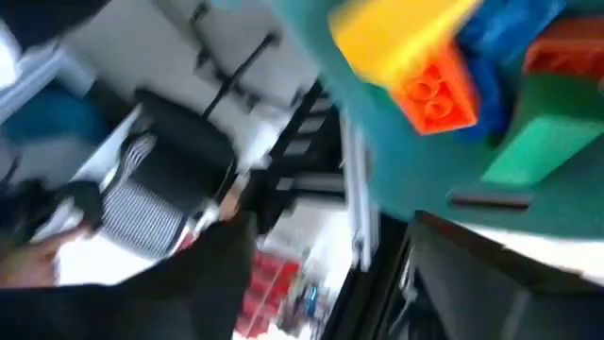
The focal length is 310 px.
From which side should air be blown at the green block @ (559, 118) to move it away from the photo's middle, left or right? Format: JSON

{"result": "left"}

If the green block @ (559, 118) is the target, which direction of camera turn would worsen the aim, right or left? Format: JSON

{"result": "left"}

